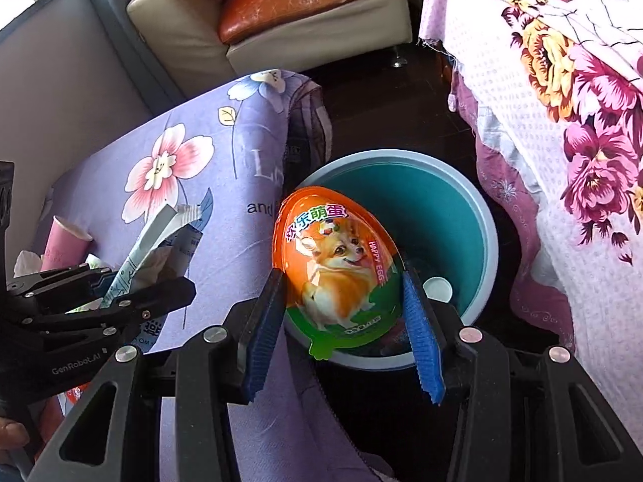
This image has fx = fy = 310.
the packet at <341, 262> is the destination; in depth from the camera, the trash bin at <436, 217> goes closer
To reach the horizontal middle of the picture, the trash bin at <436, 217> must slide left.
